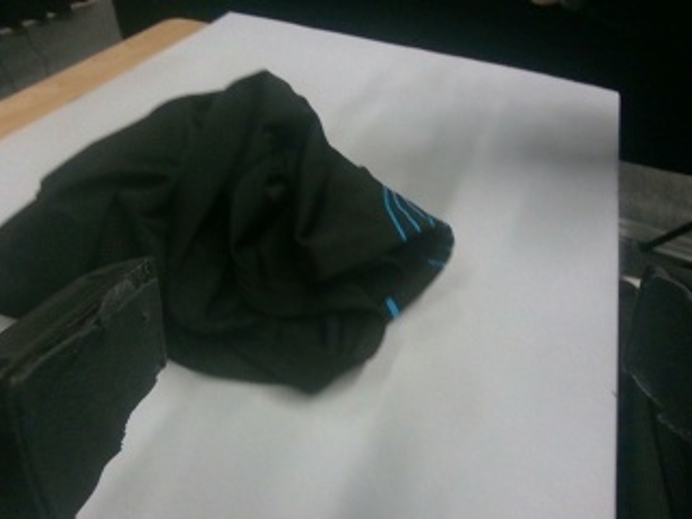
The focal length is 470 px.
I'm wondering how far pixel (552,310) is from the garment at (238,228). Answer: ~7.9 in.
between the garment at (238,228) and pixel (440,303) which is further from camera Answer: Pixel (440,303).
Need depth of pixel (485,375) from the camera. Answer: ~10.3 in.
what depth is pixel (552,310) at Answer: ~11.7 in.
What's the distance to pixel (141,468) from the camera position? Answer: ~8.6 in.
What's the spatial distance between pixel (485,375) and pixel (59,184)? Answer: ~10.1 in.
what's the real distance pixel (217,35) to pixel (264,349) Answer: ~18.3 in.
How far is pixel (59,184) from me, looking through this camera? Answer: ~10.1 in.
